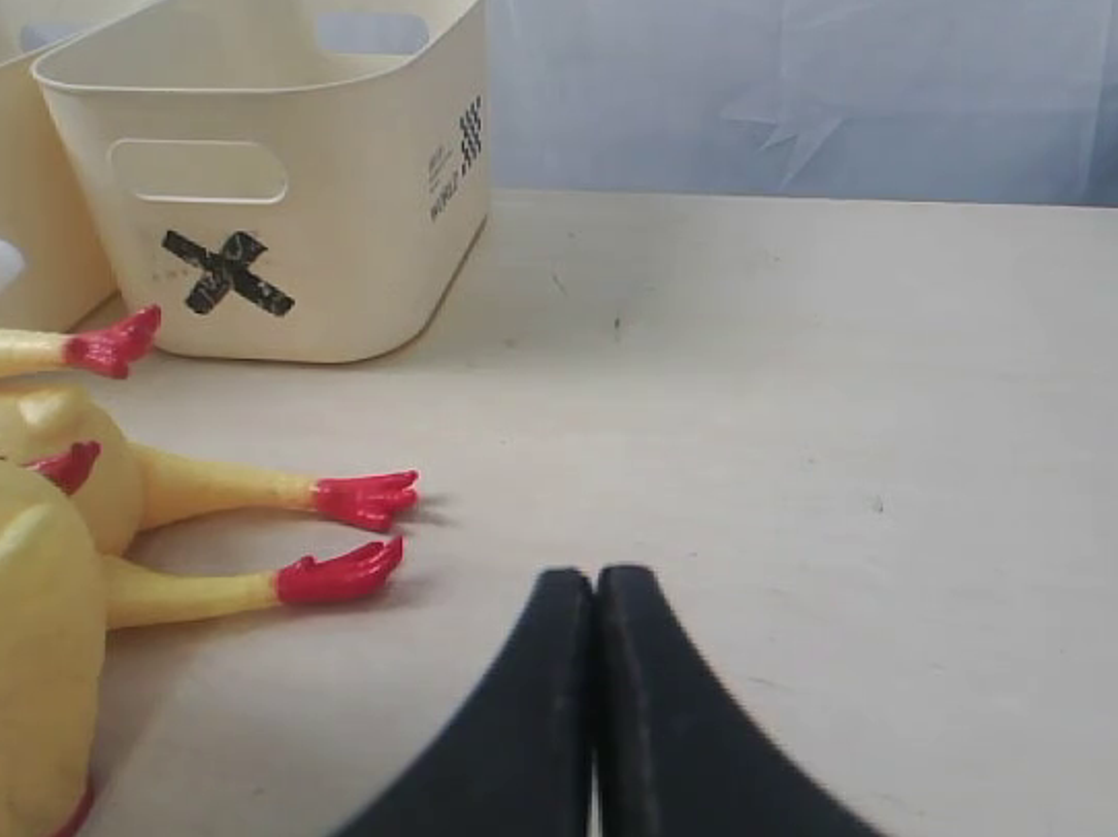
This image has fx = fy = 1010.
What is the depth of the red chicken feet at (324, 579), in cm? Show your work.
True span ≈ 4.3 cm
Opposite edges: (276, 590), (397, 563)
Span in pixels = √((397 − 276)² + (590 − 563)²) = 124 px
Distance from the camera = focal length × true span ÷ span in pixels = 1010 × 4.3 ÷ 124 = 35.0 cm
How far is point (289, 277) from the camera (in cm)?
47.9
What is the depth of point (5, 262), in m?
0.27
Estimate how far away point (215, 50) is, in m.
0.61
